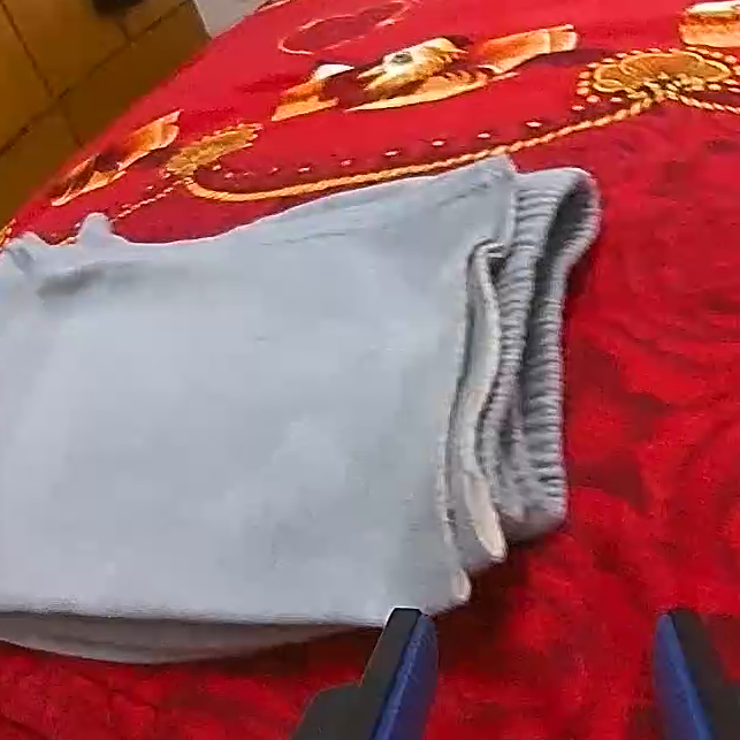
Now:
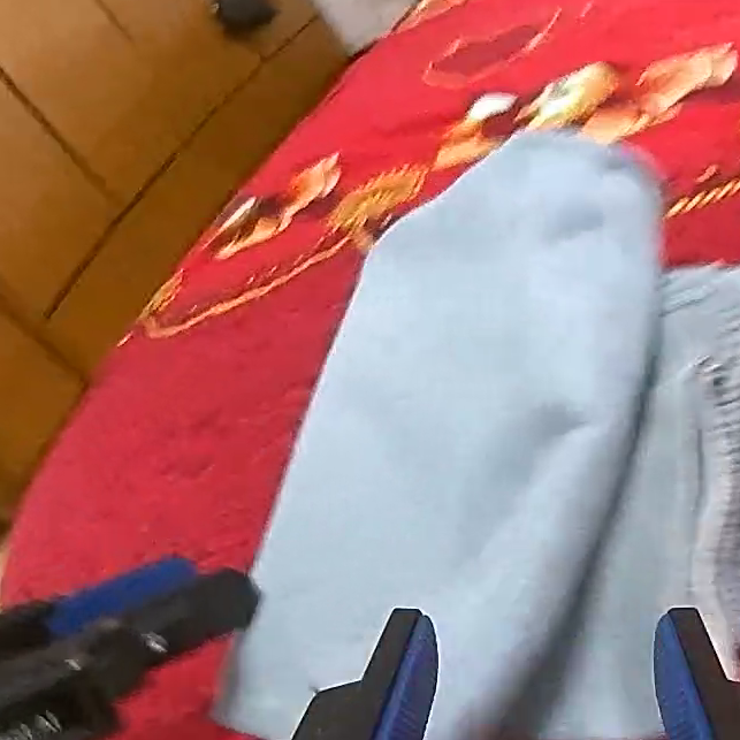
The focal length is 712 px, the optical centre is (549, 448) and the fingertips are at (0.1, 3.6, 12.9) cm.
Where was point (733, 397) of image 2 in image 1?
[514, 278]
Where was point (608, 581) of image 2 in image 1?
[395, 467]
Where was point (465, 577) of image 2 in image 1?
[261, 476]
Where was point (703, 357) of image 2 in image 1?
[482, 239]
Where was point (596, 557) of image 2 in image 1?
[386, 448]
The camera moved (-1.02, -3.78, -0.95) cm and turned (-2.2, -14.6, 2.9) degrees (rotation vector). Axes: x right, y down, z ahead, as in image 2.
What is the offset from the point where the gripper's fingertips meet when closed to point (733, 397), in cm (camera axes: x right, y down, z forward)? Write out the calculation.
In image 1: (514, 278)
Lens distortion: small
With the camera's turn undone = (514, 278) rotated by (2.2, 14.6, -2.9) degrees = (688, 243)
Parallax in y = 243 - 397 = -154 px
Pixels from centre = 243 - 448 = -205 px
Depth = (focal length * move down - pixels from centre * move ahead) / parallax = (712 * (-3.78) - (-205) * (-0.95)) / (-154) = (-2691.36 - 194.75) / (-154) = -2886.11 / (-154) = 18.7 cm
Right of the camera ≈ 5.0 cm
Down from the camera ≈ -1.4 cm
Offset = (right, down, depth) - fingertips = (5.0, -1.4, 18.7) - (0.1, 3.6, 12.9) = (4.9, -5.0, 5.8) cm
Between the fingers? no
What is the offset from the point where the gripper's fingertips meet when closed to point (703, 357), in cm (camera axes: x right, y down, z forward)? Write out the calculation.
In image 1: (482, 239)
Lens distortion: small
With the camera's turn undone = (482, 239) rotated by (2.2, 14.6, -2.9) degrees = (653, 206)
Parallax in y = 206 - 357 = -151 px
Pixels from centre = 206 - 448 = -242 px
Depth = (focal length * move down - pixels from centre * move ahead) / parallax = (712 * (-3.78) - (-242) * (-0.95)) / (-151) = (-2691.36 - 229.9) / (-151) = -2921.26 / (-151) = 19.3 cm
Right of the camera = (x - centre x) * depth / focal length = (703 - 549) * 19.3 / 712 = 4.2 cm
Down from the camera = (y - centre y) * depth / focal length = (357 - 448) * 19.3 / 712 = -2.5 cm
Offset = (right, down, depth) - fingertips = (4.2, -2.5, 19.3) - (0.1, 3.6, 12.9) = (4.1, -6.1, 6.4) cm
Between the fingers? no
